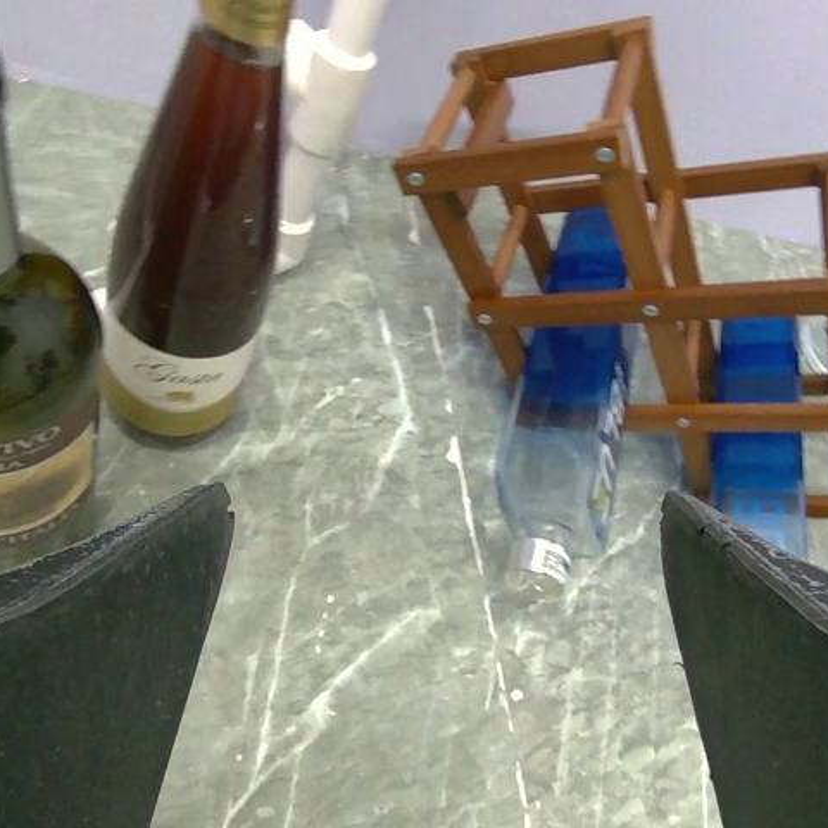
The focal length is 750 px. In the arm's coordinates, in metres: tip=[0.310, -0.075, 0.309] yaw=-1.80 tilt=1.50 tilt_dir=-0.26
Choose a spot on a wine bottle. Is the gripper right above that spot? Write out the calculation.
Wine bottle: pixel (194, 245)
Going straight down, the gripper lands at: (218, 759)
Error right in the image: about -0.069 m
Error up in the image: about 0.162 m
Image right, in the arm's axes = (cos(yaw), sin(yaw)) = (cos(-1.80), sin(-1.80)) = (-0.227, -0.974)
Image up, in the arm's axes = (-sin(yaw), cos(yaw)) = (0.974, -0.227)
Move = error right * image right + error up * image up = -0.069 * (-0.227, -0.974) + 0.162 * (0.974, -0.227) = (0.173, 0.030) m
Target = tip + move = (0.310, -0.075) + (0.173, 0.030) = (0.483, -0.045) m
Length of the move = sqrt(0.173^2 + 0.030^2) = 0.176 m
Lined up (within 0.02 m)? 0.176 >= 0.02, so no
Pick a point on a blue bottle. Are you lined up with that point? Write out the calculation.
Blue bottle: pixel (570, 401)
Going straight down, the gripper lands at: (218, 759)
Error right in the image: about 0.155 m
Error up in the image: about 0.199 m
Image right, in the arm's axes = (cos(yaw), sin(yaw)) = (cos(-1.80), sin(-1.80)) = (-0.227, -0.974)
Image up, in the arm's axes = (-sin(yaw), cos(yaw)) = (0.974, -0.227)
Move = error right * image right + error up * image up = 0.155 * (-0.227, -0.974) + 0.199 * (0.974, -0.227) = (0.159, -0.196) m
Target = tip + move = (0.310, -0.075) + (0.159, -0.196) = (0.469, -0.271) m
Length of the move = sqrt(0.159^2 + (-0.196)^2) = 0.252 m
Lined up (within 0.02 m)? 0.252 >= 0.02, so no
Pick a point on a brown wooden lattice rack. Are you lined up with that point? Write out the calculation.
Brown wooden lattice rack: pixel (570, 171)
Going straight down, the gripper lands at: (218, 759)
Error right in the image: about 0.091 m
Error up in the image: about 0.248 m
Image right, in the arm's axes = (cos(yaw), sin(yaw)) = (cos(-1.80), sin(-1.80)) = (-0.227, -0.974)
Image up, in the arm's axes = (-sin(yaw), cos(yaw)) = (0.974, -0.227)
Move = error right * image right + error up * image up = 0.091 * (-0.227, -0.974) + 0.248 * (0.974, -0.227) = (0.221, -0.145) m
Target = tip + move = (0.310, -0.075) + (0.221, -0.145) = (0.531, -0.220) m
Length of the move = sqrt(0.221^2 + (-0.145)^2) = 0.264 m
Lined up (within 0.02 m)? 0.264 >= 0.02, so no
